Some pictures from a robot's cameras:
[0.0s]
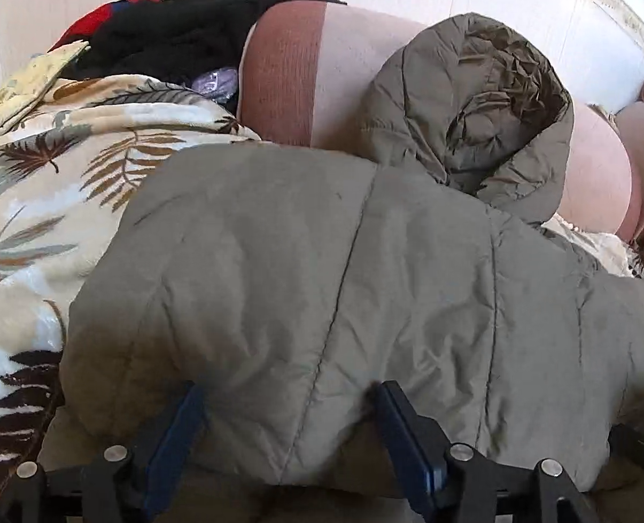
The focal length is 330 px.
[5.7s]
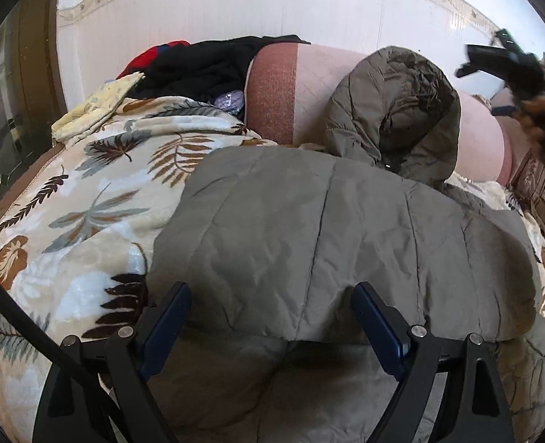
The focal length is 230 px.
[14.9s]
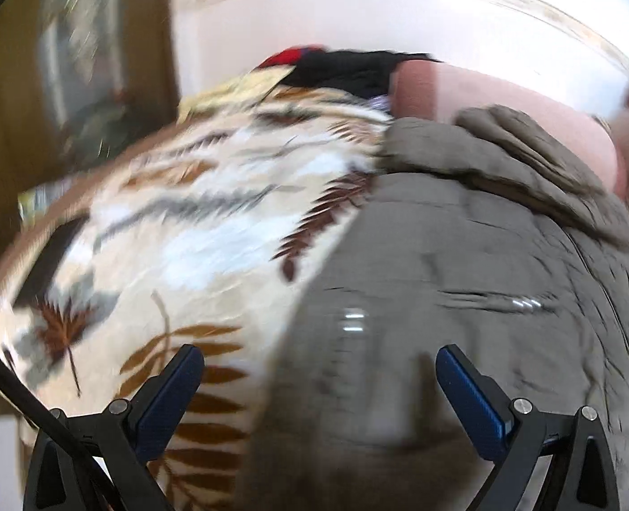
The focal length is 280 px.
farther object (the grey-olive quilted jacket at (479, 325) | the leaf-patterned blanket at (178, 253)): the leaf-patterned blanket
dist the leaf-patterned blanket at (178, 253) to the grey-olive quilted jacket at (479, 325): 0.242 m
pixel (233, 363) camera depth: 0.152 m
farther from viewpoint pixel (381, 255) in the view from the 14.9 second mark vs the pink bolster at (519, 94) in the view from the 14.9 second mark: the pink bolster at (519, 94) in the view from the 14.9 second mark
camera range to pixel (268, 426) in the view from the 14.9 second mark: 0.108 m
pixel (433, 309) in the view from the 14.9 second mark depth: 0.152 m
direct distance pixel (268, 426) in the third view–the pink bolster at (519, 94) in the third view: 0.875 m
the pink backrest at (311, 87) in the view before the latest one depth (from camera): 0.382 m
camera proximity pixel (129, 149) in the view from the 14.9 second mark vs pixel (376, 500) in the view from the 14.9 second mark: pixel (376, 500) in the view from the 14.9 second mark
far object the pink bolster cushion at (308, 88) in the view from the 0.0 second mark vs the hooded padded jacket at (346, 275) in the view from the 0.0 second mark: the pink bolster cushion
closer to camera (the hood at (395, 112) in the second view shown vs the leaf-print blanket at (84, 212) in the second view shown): the leaf-print blanket
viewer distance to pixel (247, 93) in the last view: 0.671 m
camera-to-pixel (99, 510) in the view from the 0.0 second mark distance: 0.040 m
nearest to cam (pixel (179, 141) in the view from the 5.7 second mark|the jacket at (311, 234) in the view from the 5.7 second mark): the jacket at (311, 234) in the view from the 5.7 second mark
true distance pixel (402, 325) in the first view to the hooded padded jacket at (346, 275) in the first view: 0.030 m
